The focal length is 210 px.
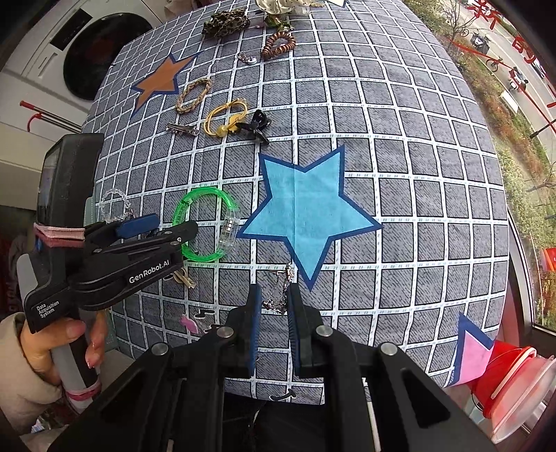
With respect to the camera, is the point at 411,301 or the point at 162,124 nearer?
the point at 411,301

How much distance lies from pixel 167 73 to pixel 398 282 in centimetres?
46.1

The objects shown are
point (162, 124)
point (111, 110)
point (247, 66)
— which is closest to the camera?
point (247, 66)

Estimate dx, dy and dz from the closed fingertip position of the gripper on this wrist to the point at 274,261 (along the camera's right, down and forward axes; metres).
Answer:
(0.001, -0.013, 0.074)

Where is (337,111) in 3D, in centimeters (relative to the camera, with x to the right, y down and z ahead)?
(7.2, -13.7, 19.8)

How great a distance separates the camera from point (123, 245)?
0.123m

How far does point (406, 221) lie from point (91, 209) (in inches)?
17.56

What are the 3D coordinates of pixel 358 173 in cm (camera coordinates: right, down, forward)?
(8.4, -6.2, 19.1)

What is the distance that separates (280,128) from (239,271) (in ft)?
0.513

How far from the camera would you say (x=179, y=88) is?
249 millimetres

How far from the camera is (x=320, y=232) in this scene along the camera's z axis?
196mm

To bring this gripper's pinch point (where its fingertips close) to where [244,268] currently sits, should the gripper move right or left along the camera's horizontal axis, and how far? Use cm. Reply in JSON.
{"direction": "left", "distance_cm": 2.8}

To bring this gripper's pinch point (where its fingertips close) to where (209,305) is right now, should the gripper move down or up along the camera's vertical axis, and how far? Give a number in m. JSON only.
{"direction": "down", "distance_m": 0.036}

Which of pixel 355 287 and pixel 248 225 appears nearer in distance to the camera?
pixel 355 287

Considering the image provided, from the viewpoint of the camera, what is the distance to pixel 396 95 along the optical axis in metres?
0.183

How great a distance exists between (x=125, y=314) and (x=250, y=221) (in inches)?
9.30

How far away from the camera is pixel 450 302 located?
0.524 feet

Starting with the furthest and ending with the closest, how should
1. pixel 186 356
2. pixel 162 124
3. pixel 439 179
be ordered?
pixel 162 124 → pixel 439 179 → pixel 186 356

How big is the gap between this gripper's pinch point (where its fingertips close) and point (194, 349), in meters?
0.071

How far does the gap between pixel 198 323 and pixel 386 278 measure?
202mm

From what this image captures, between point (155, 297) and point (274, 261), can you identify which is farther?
point (155, 297)

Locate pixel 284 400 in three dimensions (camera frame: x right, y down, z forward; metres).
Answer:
(0.014, 0.185, 0.191)

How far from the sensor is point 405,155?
181mm

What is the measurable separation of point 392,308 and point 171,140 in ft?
1.070

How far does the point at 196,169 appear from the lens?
0.750 ft

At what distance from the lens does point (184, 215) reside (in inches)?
9.01

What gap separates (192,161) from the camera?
0.230m
